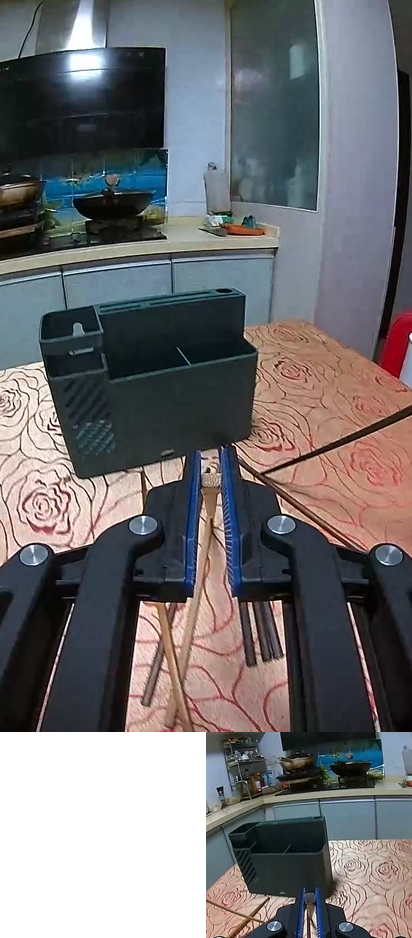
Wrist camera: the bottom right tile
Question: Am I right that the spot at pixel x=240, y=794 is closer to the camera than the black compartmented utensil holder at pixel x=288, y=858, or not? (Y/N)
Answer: N

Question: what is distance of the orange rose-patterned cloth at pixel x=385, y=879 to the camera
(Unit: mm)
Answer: around 392 mm

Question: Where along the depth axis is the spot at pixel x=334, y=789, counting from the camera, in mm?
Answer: around 1146 mm

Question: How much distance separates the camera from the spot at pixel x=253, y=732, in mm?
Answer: around 1500 mm

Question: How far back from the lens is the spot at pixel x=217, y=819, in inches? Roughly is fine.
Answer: around 36 in

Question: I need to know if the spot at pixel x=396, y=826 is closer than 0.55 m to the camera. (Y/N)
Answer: N

